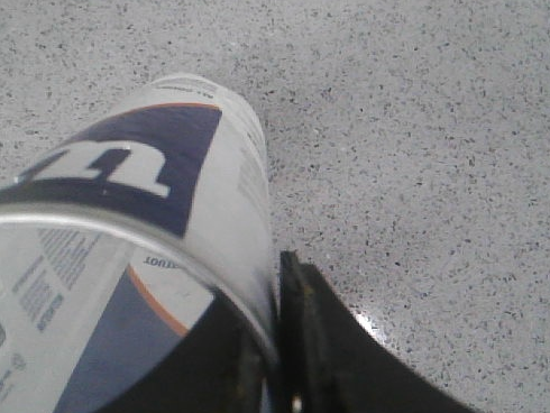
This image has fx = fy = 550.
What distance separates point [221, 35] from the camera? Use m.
0.310 m

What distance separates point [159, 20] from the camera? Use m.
0.309 m

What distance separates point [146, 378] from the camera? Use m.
0.076 m

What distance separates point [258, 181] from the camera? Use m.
0.163 m

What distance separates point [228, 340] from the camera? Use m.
0.089 m

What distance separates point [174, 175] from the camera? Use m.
0.116 m

